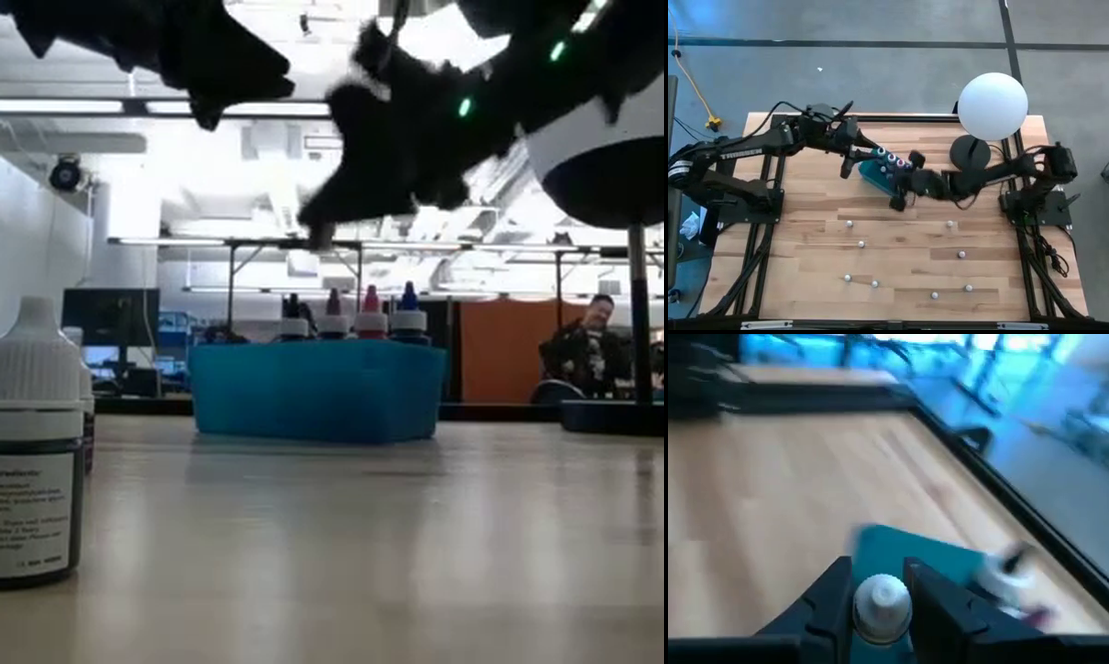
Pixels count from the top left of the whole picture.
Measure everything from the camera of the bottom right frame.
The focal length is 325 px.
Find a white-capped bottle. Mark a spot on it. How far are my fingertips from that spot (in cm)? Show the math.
Where the fingertips would meet: at (882, 569), depth ≈ 10.9 cm
White-capped bottle: at (883, 610), depth ≈ 8.8 cm
Forward = object depth - fingertip depth = 8.8 - 10.9 = -2.1 cm
Right of the fingertips ≈ -0.2 cm
Down from the fingertips ≈ 0.8 cm
Distance = √(forward² + right² + down²) = √((-2.1)² + (-0.2)² + 0.8²) = 2.3 cm
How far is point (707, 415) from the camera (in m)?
0.429
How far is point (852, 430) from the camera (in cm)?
48.0
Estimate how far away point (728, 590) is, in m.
0.261
